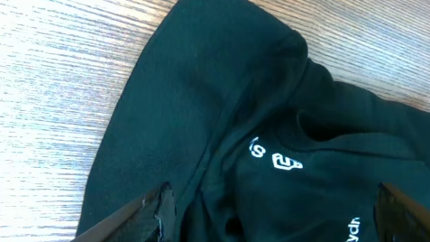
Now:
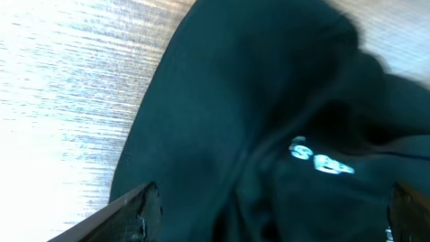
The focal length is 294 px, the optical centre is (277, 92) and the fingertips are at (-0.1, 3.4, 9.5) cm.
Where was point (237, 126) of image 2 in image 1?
[201, 132]
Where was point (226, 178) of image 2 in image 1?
[192, 178]
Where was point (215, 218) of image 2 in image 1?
[183, 217]
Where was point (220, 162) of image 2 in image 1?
[186, 164]
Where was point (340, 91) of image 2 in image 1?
[290, 97]
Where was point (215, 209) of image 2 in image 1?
[183, 207]
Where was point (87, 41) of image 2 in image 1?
[63, 58]
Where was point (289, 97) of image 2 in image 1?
[247, 104]
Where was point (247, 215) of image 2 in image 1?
[212, 212]
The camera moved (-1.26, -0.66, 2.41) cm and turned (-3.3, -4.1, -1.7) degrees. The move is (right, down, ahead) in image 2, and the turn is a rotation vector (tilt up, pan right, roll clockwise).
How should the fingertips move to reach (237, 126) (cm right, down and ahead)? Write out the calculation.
In image 1: (201, 132)
Lens distortion: small
Corrected for the turn = (201, 132) rotated by (3.3, 4.1, 1.7) degrees = (223, 112)
Parallax in x = 223 - 237 = -14 px
Pixels from centre = 223 - 277 = -54 px
Depth = (focal length · move right - pixels from centre · move ahead) / parallax = (294 · (-1.26) - (-54) · 2.41) / (-14) = (-370.44 - (-130.14)) / (-14) = -240.3 / (-14) = 17.2 cm
Right of the camera = (x - centre x) · depth / focal length = (237 - 277) · 17.2 / 294 = -2.3 cm
Down from the camera = (y - centre y) · depth / focal length = (126 - 92) · 17.2 / 294 = 2.0 cm
Offset = (right, down, depth) - fingertips = (-2.3, 2.0, 17.2) - (-0.1, 3.4, 9.5) = (-2.2, -1.4, 7.7) cm
Between the fingers? no
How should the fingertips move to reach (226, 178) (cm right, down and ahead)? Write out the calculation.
In image 1: (192, 178)
Lens distortion: small
Corrected for the turn = (192, 178) rotated by (3.3, 4.1, 1.7) degrees = (213, 156)
Parallax in y = 156 - 178 = -22 px
Pixels from centre = 156 - 92 = 64 px
Depth = (focal length · move down - pixels from centre · move ahead) / parallax = (294 · (-0.66) - 64 · 2.41) / (-22) = (-194.04 - 154.24) / (-22) = -348.28 / (-22) = 15.8 cm
Right of the camera = (x - centre x) · depth / focal length = (226 - 277) · 15.8 / 294 = -2.7 cm
Down from the camera = (y - centre y) · depth / focal length = (178 - 92) · 15.8 / 294 = 4.6 cm
Offset = (right, down, depth) - fingertips = (-2.7, 4.6, 15.8) - (-0.1, 3.4, 9.5) = (-2.6, 1.2, 6.3) cm
Between the fingers? no
